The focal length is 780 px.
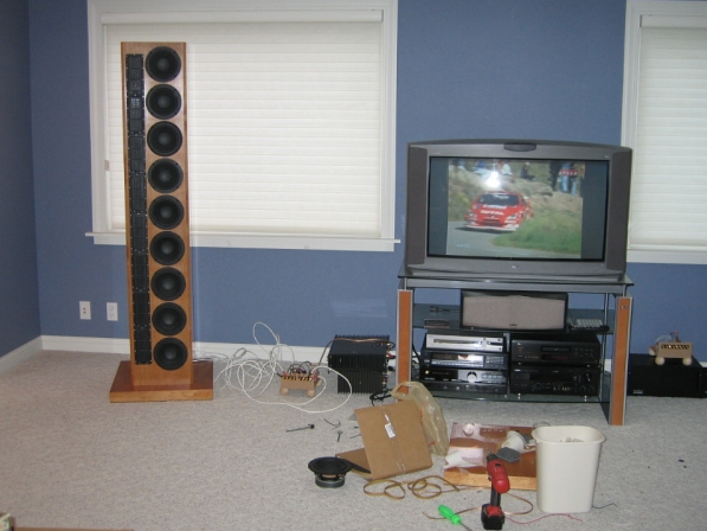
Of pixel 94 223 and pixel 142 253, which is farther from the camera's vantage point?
pixel 94 223

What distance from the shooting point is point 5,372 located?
3918 mm

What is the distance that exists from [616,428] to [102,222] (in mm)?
2769

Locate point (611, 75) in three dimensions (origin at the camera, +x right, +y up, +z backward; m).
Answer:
(1.26, 0.93, -3.81)

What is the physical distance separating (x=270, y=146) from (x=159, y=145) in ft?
2.54

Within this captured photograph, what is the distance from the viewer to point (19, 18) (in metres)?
3.99

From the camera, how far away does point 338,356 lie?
11.9 feet

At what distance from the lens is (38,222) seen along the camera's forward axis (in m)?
4.23

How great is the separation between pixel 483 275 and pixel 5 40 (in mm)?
2613

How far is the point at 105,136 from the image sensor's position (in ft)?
13.5

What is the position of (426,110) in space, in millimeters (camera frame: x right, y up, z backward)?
(367, 774, -3907)

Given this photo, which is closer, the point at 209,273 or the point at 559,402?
the point at 559,402

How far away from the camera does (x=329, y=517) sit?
2.51 meters

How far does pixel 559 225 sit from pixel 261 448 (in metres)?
1.58

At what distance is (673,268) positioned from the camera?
3938mm

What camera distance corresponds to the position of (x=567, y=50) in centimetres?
381

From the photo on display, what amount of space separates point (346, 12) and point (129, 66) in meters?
1.14

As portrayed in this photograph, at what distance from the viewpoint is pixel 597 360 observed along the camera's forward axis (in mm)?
3404

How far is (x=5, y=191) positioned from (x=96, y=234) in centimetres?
49

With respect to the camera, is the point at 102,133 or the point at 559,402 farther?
the point at 102,133

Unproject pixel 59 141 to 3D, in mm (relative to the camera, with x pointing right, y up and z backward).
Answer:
(-1565, 659, -4149)
